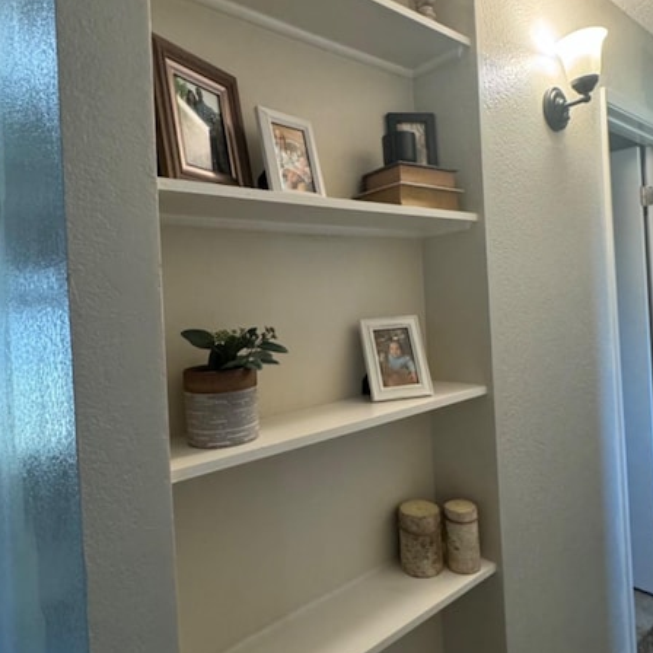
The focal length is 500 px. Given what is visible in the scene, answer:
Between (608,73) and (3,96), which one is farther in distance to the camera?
(608,73)

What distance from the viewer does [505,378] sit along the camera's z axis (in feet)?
4.30

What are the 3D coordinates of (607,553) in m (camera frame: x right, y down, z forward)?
(0.94, 0.76, 1.70)

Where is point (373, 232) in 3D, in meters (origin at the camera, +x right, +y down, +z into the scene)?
(0.12, -0.25, 1.27)

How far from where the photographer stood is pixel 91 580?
0.67m

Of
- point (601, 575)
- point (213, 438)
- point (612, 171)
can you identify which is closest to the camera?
point (213, 438)

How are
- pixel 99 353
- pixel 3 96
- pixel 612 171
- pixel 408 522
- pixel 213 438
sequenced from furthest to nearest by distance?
pixel 612 171
pixel 408 522
pixel 3 96
pixel 213 438
pixel 99 353

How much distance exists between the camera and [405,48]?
4.11 feet

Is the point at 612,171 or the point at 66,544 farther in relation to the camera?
the point at 612,171

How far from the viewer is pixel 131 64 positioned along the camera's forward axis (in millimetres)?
681

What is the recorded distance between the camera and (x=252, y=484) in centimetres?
110

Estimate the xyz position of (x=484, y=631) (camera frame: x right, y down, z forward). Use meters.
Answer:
(0.42, 0.80, 1.36)

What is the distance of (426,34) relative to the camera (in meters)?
1.18

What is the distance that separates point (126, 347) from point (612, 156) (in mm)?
2411

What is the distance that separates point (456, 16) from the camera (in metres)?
1.26

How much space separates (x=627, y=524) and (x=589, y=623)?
1.28 feet

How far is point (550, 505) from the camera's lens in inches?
57.4

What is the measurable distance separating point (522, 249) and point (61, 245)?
1153 millimetres

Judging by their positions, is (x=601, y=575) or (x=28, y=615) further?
(x=601, y=575)

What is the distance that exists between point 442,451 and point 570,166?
980 millimetres

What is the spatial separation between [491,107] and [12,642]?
193 cm

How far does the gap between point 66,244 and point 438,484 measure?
1.18m

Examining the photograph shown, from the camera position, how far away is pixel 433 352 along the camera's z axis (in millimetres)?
1412
